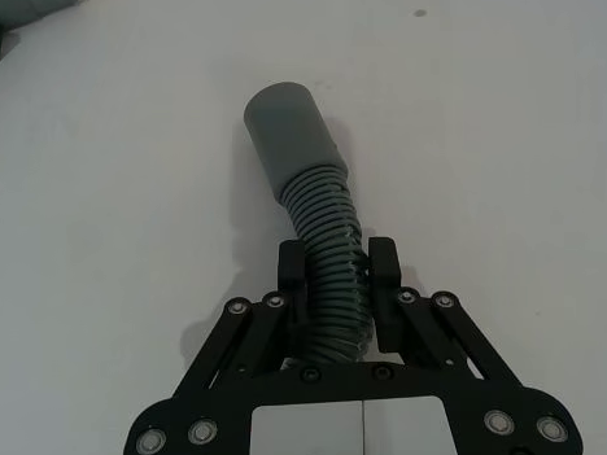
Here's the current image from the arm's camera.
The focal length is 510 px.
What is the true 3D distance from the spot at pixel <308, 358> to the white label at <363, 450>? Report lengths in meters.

0.060

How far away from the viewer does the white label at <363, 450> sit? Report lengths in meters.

0.099

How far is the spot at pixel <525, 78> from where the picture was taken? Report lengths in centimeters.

19.7

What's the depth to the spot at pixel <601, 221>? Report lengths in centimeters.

17.6

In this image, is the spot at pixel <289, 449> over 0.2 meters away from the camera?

No

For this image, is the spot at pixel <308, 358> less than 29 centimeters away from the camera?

Yes

